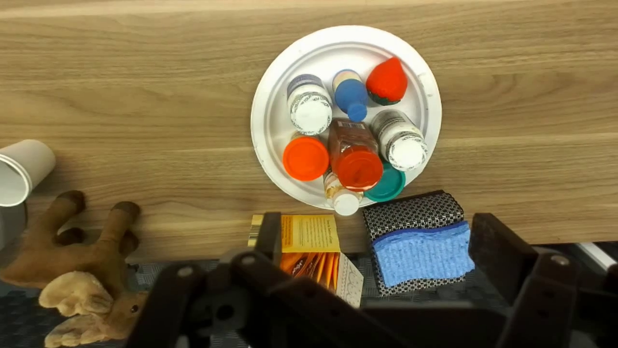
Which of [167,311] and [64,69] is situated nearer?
[167,311]

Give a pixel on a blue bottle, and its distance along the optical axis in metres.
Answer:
[350, 94], 0.348 metres

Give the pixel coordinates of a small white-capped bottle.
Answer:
(344, 198)

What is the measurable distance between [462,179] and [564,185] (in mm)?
142

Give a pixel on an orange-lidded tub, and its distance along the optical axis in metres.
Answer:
[305,158], 0.388 metres

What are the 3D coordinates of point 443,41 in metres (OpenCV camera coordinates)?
(0.146, -0.148, 0.389)

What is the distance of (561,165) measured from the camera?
46.3 centimetres

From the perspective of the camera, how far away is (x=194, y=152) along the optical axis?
0.437 m

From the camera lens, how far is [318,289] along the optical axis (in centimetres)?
9.3

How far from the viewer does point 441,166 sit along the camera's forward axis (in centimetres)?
45.8

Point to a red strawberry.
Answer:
(387, 81)

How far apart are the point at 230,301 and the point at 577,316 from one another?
0.359ft

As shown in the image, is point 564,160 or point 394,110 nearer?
point 394,110

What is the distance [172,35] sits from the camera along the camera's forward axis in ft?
1.237

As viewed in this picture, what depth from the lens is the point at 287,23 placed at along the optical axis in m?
0.376

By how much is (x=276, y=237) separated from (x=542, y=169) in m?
0.460

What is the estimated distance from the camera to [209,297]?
10.8cm

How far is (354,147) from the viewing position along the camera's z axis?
0.340 meters

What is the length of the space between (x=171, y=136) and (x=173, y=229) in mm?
137

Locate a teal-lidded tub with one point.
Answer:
[387, 183]

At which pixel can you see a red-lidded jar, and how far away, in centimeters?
(357, 166), 34.3 centimeters

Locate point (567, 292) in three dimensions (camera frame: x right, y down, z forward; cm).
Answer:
(6.7, 3.0, 9.3)

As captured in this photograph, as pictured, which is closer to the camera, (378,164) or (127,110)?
(378,164)
